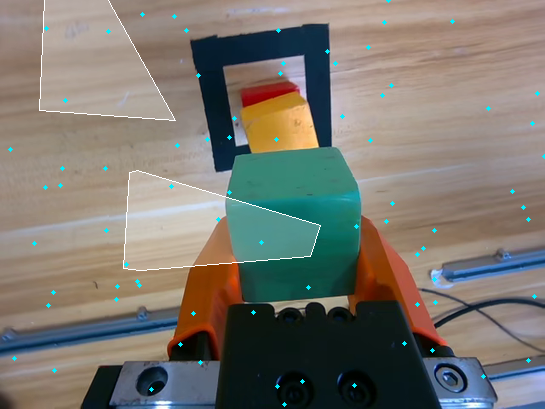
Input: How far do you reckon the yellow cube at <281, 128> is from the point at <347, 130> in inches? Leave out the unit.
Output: 4.2
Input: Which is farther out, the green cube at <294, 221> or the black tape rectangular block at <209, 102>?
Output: black tape rectangular block
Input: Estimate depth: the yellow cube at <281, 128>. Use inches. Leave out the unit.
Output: 7.8
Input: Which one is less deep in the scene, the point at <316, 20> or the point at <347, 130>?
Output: point at <316, 20>
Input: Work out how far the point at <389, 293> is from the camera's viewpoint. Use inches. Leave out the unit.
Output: 3.8
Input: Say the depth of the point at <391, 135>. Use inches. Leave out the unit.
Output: 11.5
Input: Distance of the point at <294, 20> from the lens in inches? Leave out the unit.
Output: 9.6
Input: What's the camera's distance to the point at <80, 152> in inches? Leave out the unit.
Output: 10.6
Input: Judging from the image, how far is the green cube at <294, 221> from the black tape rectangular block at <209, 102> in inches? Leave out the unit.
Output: 7.4
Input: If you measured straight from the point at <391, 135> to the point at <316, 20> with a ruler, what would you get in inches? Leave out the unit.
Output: 4.4
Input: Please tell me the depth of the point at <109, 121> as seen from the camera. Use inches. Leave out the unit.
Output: 10.3
